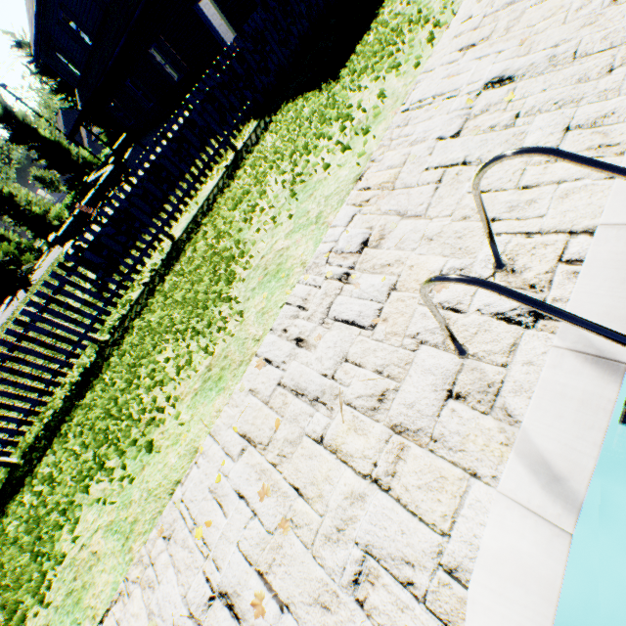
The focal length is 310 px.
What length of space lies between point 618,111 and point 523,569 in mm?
2978

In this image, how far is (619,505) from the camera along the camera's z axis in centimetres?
300

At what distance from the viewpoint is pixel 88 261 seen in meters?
8.54

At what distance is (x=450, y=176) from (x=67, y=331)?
700 centimetres

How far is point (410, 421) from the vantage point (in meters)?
2.04

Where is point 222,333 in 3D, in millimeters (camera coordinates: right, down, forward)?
(-1156, 256, 3998)

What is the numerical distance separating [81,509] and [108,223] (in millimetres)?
4916

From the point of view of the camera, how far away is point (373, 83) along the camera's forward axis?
492 centimetres

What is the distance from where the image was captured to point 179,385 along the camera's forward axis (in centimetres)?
399

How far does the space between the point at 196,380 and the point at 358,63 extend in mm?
5975

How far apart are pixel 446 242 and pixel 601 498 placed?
3.03m

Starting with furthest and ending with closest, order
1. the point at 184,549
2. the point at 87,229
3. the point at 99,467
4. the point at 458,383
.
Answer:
the point at 87,229 > the point at 99,467 > the point at 184,549 > the point at 458,383

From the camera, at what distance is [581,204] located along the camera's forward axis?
6.76ft

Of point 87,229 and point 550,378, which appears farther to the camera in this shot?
point 87,229

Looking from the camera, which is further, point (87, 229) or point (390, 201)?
point (87, 229)

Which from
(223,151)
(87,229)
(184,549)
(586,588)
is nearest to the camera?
(184,549)

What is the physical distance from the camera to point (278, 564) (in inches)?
82.4

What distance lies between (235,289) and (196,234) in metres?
2.66

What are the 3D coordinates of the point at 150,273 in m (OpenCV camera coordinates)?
(-3.60, -0.88, 6.92)

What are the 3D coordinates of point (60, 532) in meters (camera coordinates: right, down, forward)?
(-3.17, 2.76, 3.93)

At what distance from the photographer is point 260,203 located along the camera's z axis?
5230 mm

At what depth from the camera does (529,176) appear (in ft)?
7.86

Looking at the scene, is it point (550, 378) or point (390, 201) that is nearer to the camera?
point (550, 378)
